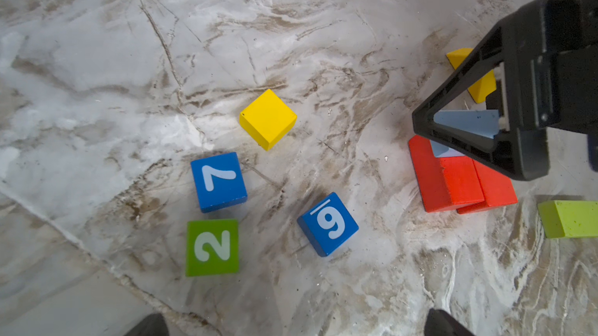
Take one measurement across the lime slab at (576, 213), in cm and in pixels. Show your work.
Physical span ≈ 3.2 cm
Endpoints: (576, 200), (576, 238)
Span in pixels = 238 - 200 = 38 px
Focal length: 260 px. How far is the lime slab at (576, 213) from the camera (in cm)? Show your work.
Depth = focal length × physical span / span in pixels = 260 × 3.2 / 38 = 21.9 cm
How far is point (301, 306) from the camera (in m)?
0.172
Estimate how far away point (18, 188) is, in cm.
15.5
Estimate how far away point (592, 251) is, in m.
0.243
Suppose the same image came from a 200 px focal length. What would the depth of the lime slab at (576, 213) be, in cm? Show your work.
Depth = focal length × physical span / span in pixels = 200 × 3.2 / 38 = 16.8 cm
